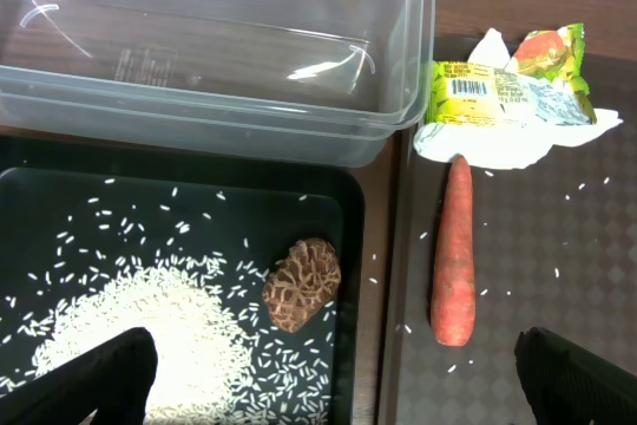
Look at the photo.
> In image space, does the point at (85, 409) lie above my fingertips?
No.
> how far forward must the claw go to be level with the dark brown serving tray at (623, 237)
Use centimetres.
18.7 cm.
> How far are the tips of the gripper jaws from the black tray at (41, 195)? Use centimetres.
27.5 cm.
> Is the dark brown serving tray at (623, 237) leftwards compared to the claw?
No.
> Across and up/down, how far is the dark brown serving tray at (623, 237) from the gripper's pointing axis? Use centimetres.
22.2 cm to the right and 7.5 cm down.
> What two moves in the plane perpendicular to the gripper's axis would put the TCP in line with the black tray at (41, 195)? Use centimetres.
21.0 cm to the left and 3.5 cm down.
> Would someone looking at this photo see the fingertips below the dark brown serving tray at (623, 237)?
Yes.
